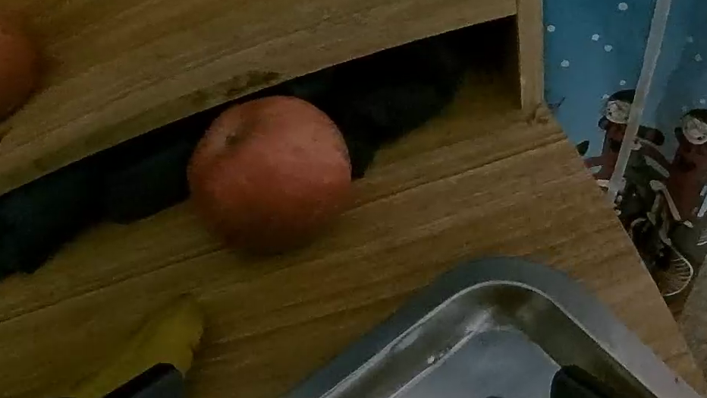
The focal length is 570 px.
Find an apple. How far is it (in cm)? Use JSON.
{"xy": [274, 171], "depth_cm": 20.6}
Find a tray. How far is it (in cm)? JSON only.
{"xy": [459, 296], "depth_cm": 19.9}
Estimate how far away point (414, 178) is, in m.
0.255
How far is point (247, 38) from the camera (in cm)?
23.4
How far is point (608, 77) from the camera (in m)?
0.376
